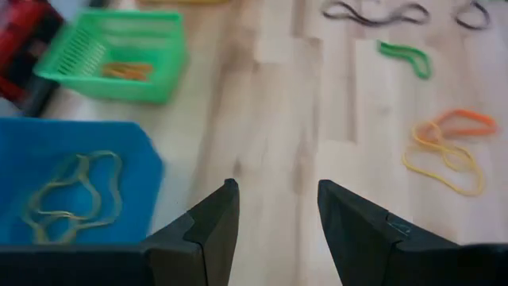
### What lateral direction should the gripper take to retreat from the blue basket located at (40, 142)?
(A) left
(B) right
B

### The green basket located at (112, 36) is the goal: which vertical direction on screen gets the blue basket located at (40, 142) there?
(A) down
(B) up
B

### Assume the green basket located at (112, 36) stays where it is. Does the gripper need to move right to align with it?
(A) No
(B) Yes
A

